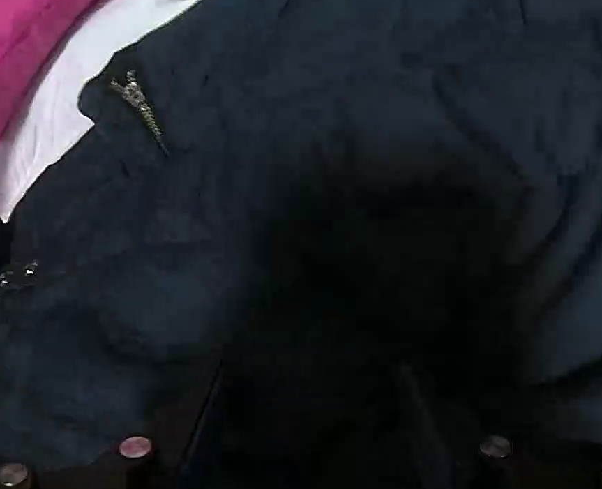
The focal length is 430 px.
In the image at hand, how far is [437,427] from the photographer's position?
3.27 inches

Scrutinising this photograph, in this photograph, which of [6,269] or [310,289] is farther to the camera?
[6,269]

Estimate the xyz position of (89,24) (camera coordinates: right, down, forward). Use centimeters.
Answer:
(-23.9, -25.0, 39.8)

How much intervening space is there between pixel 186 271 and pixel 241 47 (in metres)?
0.12

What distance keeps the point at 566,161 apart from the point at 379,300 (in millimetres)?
72

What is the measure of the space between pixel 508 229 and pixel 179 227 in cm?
14.1

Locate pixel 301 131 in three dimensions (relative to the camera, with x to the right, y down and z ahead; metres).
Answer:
(0.000, -0.046, 0.171)

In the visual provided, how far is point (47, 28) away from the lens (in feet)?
1.19

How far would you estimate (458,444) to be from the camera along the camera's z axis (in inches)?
3.03

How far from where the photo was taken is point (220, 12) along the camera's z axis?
21.1cm

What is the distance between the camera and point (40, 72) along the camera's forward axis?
417 millimetres

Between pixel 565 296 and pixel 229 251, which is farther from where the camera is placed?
pixel 229 251

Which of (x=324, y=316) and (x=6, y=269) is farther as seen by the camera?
(x=6, y=269)

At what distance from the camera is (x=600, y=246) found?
9.6 cm

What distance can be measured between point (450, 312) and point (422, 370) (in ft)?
0.07

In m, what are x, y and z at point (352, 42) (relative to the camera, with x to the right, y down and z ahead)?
(0.023, -0.090, 0.175)

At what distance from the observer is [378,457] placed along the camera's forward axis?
4.41 inches

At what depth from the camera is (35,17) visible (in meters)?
0.34

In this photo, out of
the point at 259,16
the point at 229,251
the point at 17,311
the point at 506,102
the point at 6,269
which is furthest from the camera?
the point at 6,269

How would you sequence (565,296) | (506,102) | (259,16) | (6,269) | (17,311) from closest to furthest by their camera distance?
(565,296), (506,102), (259,16), (17,311), (6,269)

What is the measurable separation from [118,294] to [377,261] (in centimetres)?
13.4

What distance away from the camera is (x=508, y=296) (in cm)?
10.9

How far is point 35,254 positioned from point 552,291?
309mm
